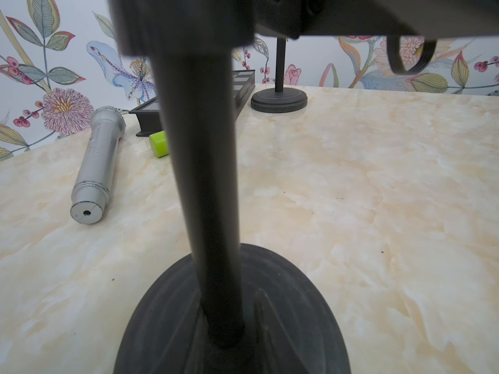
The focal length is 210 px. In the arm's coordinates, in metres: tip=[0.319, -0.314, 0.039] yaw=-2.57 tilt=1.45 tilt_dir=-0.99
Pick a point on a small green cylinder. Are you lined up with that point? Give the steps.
Small green cylinder: pixel (158, 143)
Where the gripper would land, going straight down: (237, 343)
Offset right in the image ≈ -0.098 m
Offset up in the image ≈ 0.212 m
Image right, in the arm's axes = (cos(yaw), sin(yaw)) = (cos(-2.57), sin(-2.57)) = (-0.841, -0.541)
Image up, in the arm's axes = (-sin(yaw), cos(yaw)) = (0.541, -0.841)
Move = offset right × image right + offset up × image up = -0.098 × (-0.841, -0.541) + 0.212 × (0.541, -0.841) = (0.197, -0.125) m
Target = tip + move = (0.319, -0.314) + (0.197, -0.125) = (0.516, -0.439) m
Distance to move = √(0.197² + (-0.125)²) = 0.233 m
Lined up (within 0.02 m)? 0.233 ≥ 0.02, so no
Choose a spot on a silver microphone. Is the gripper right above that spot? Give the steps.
Silver microphone: pixel (95, 163)
Where the gripper would land, going straight down: (237, 343)
Offset right in the image ≈ -0.151 m
Offset up in the image ≈ 0.157 m
Image right, in the arm's axes = (cos(yaw), sin(yaw)) = (cos(-2.57), sin(-2.57)) = (-0.841, -0.541)
Image up, in the arm's axes = (-sin(yaw), cos(yaw)) = (0.541, -0.841)
Move = offset right × image right + offset up × image up = -0.151 × (-0.841, -0.541) + 0.157 × (0.541, -0.841) = (0.212, -0.050) m
Target = tip + move = (0.319, -0.314) + (0.212, -0.050) = (0.531, -0.364) m
Distance to move = √(0.212² + (-0.050)²) = 0.218 m
Lined up (within 0.02 m)? 0.218 ≥ 0.02, so no
